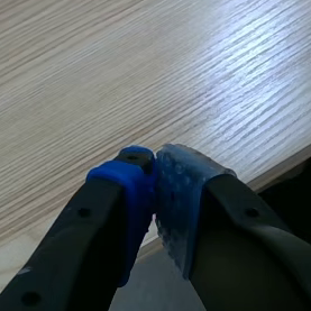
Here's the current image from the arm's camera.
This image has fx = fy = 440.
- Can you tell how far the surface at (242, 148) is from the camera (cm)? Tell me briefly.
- The surface at (242, 148) appears at a camera distance of 21 centimetres.
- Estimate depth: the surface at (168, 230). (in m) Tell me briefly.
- The surface at (168, 230) appears at a camera distance of 0.11 metres.
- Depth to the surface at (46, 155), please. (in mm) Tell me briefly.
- From the lens, the surface at (46, 155) is about 223 millimetres away.
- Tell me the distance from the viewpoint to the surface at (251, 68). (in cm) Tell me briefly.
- Along the camera's viewing axis, the surface at (251, 68) is 23 centimetres out.
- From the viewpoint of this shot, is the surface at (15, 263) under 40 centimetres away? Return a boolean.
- true
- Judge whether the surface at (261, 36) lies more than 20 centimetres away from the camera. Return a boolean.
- true
